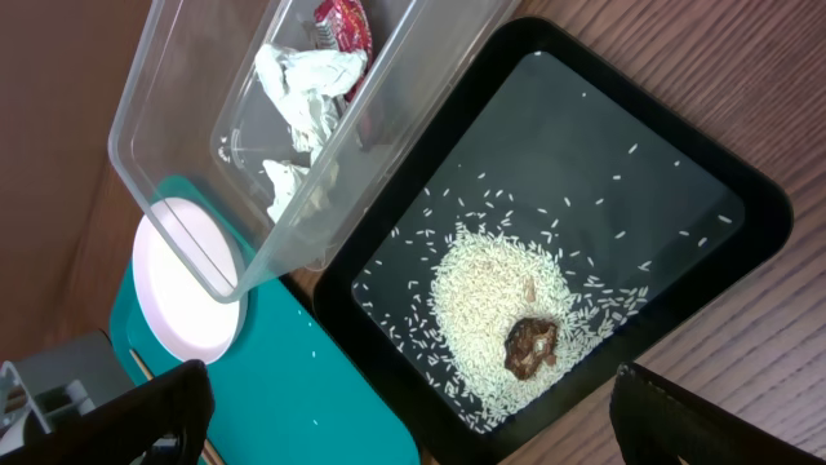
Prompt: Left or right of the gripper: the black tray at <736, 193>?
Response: Right

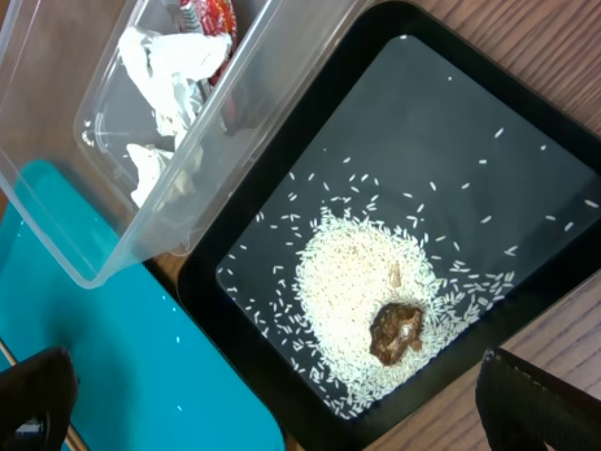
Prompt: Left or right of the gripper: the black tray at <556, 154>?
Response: Right

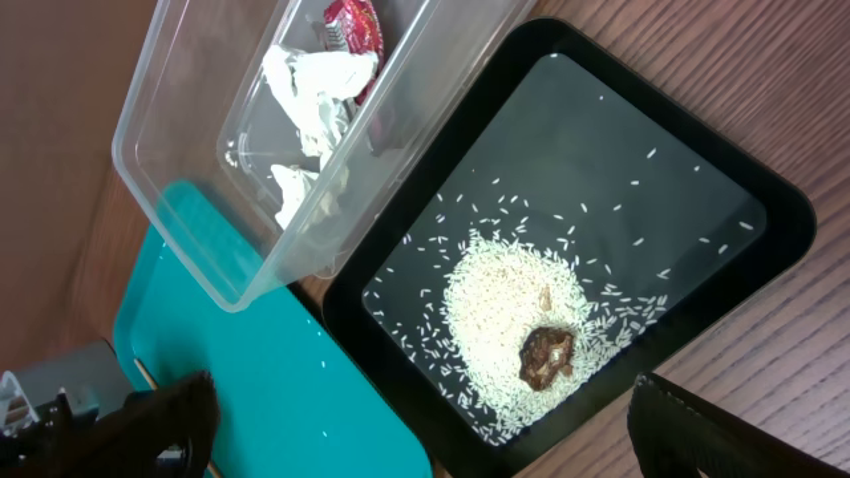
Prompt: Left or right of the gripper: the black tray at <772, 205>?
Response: Right

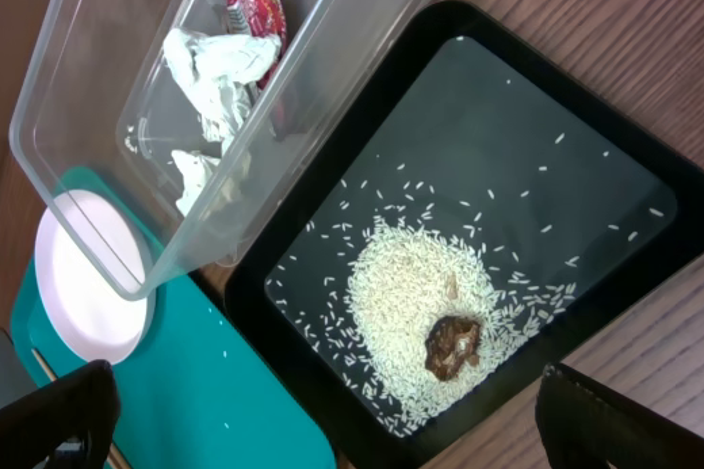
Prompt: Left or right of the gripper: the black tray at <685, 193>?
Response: Right

